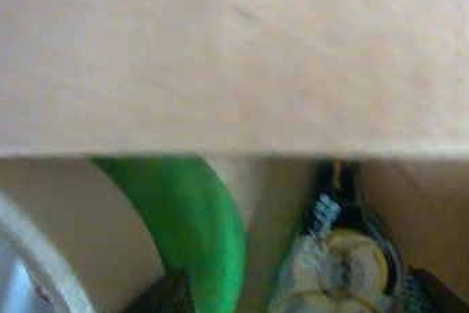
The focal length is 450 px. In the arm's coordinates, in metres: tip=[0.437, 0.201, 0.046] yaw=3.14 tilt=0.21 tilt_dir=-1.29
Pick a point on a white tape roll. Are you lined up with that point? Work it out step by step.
White tape roll: at (47, 202)
Where the gripper would land: (309, 205)
Offset right in the image ≈ -0.044 m
Offset up in the image ≈ 0.024 m
Image right, in the arm's axes = (cos(yaw), sin(yaw)) = (cos(3.14), sin(3.14)) = (-1.000, 0.002)
Image up, in the arm's axes = (-sin(yaw), cos(yaw)) = (-0.002, -1.000)
Move = offset right · image right + offset up · image up = -0.044 · (-1.000, 0.002) + 0.024 · (-0.002, -1.000) = (0.044, -0.024) m
Target = tip + move = (0.437, 0.201) + (0.044, -0.024) = (0.481, 0.177) m
Length of the move = √(0.044² + (-0.024)²) = 0.050 m
Lined up (within 0.02 m)? 0.050 ≥ 0.02, so no
